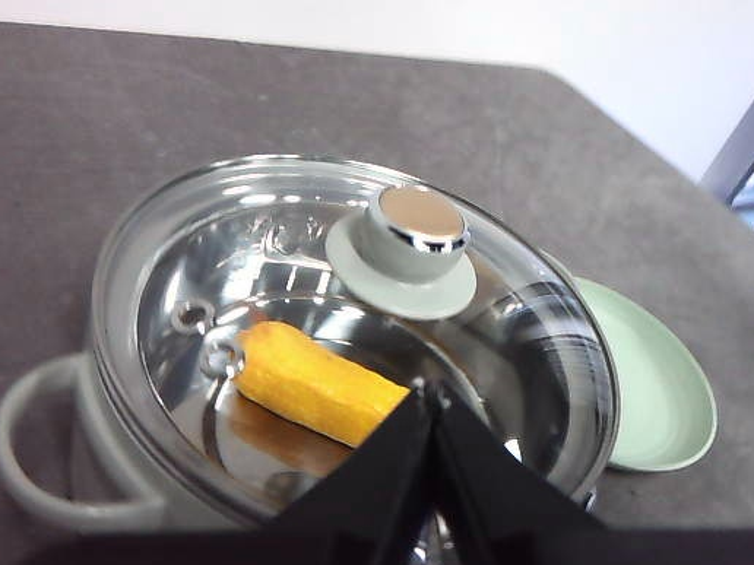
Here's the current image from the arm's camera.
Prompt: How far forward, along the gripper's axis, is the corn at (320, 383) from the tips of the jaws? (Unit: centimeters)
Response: 15.7 centimeters.

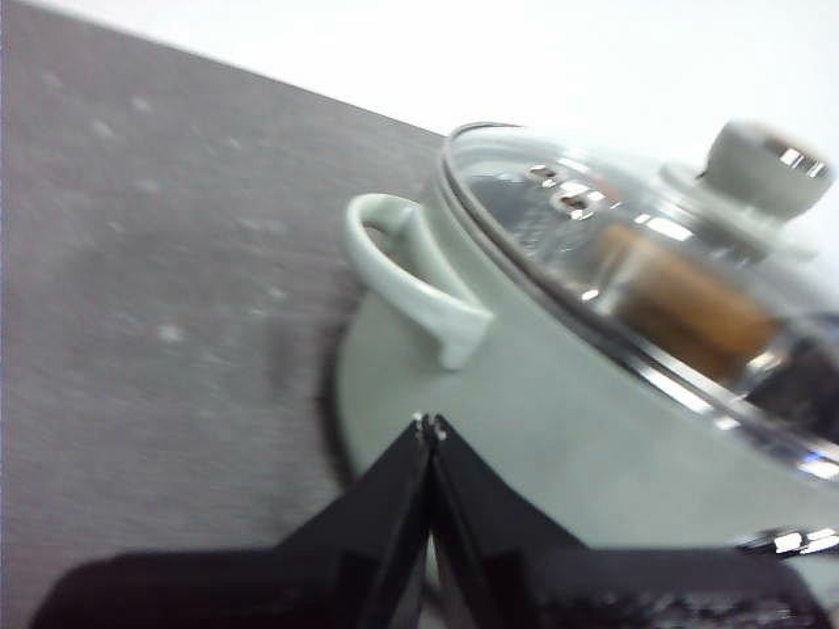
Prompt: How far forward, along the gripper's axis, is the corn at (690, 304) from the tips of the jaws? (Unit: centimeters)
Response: 15.5 centimeters.

